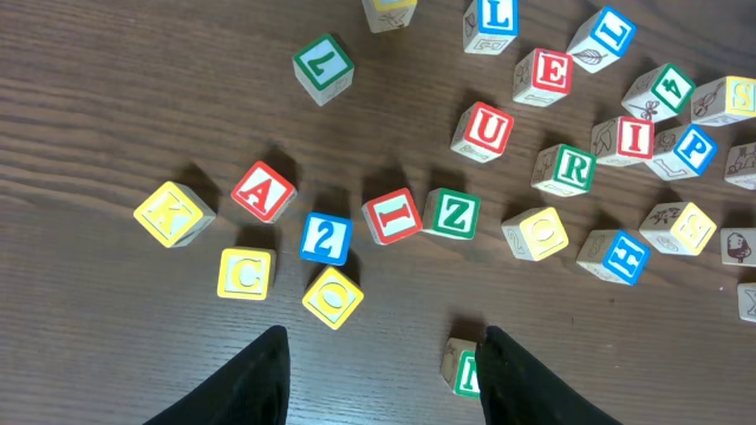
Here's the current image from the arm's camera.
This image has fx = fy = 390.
Q1. Moving rightward in the image from the wooden cube at (663, 89), is the gripper heading toward or away from the wooden block at (332, 300)?
A1. away from

Q2. If the wooden cube at (663, 89) were shoved sideways into the wooden block at (332, 300), which side of the wooden cube at (663, 89) would take the hit, left or right, as the camera sees it?
A2. left

